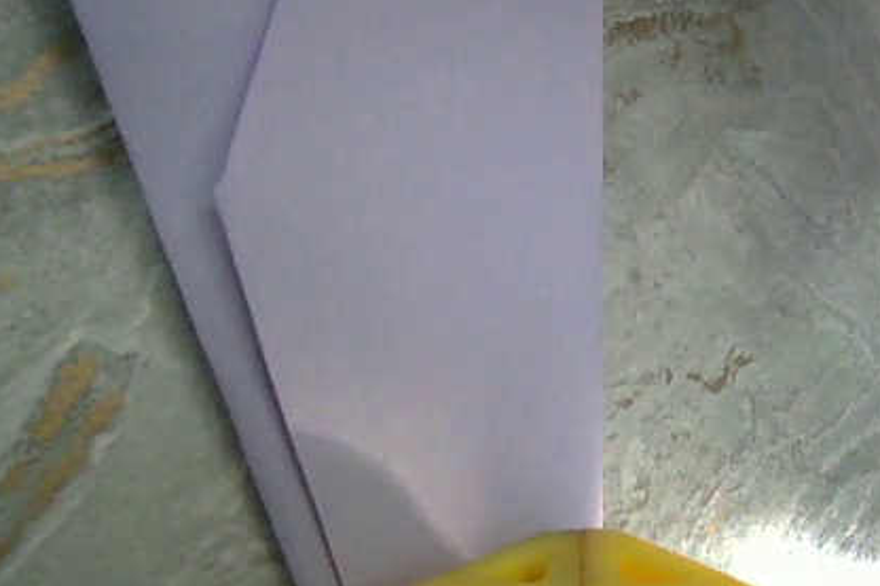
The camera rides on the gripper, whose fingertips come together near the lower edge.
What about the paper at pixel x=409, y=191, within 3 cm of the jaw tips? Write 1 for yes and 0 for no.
0
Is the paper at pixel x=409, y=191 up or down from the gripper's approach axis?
up
